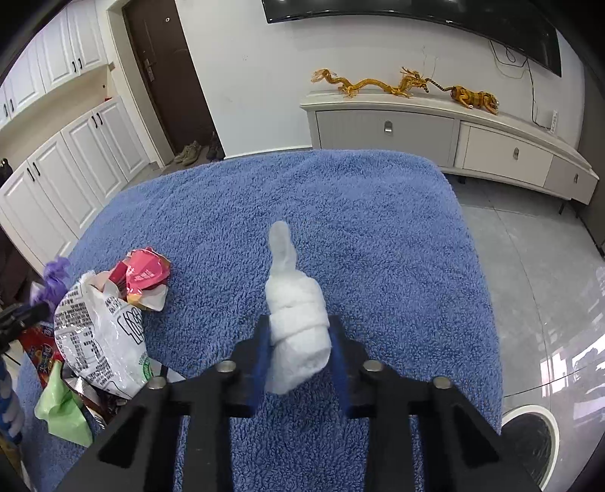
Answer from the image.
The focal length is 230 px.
Query: Depth of the white wad @ (297, 322) from the viewer, in cm? No need to be exact. Say it as you would aloud.
Result: Ten centimetres.
Query: Determine whether the blue rug @ (362, 211) is positioned farther from the camera than the point at (148, 106). Write 1 for yes and 0 for no.
Result: 0
Query: Check which of the point at (273, 99) and the point at (167, 166) is farther from the camera.
Result: The point at (167, 166).
Query: depth from camera for the point at (211, 201)
[cm] No need to be exact. Say it as you would aloud.
Result: Twenty-two centimetres.
Query: Report the depth value at the point at (475, 344). [cm] No need to be exact. Say it as you would aloud.
Result: Nine centimetres.
